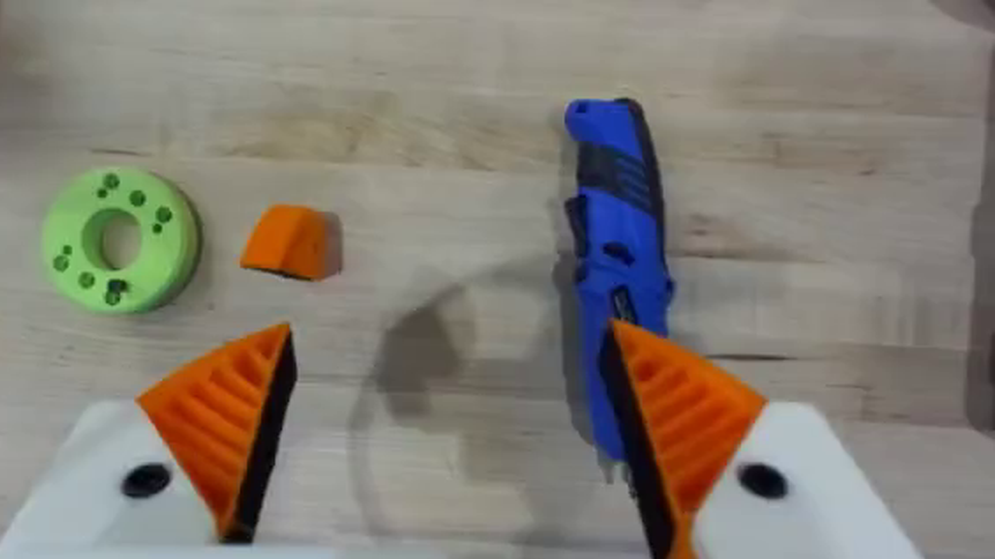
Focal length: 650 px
Input: How wide does the hand have to open to take the light green round disc? A rough figure will do.
Output: Maybe 9cm.
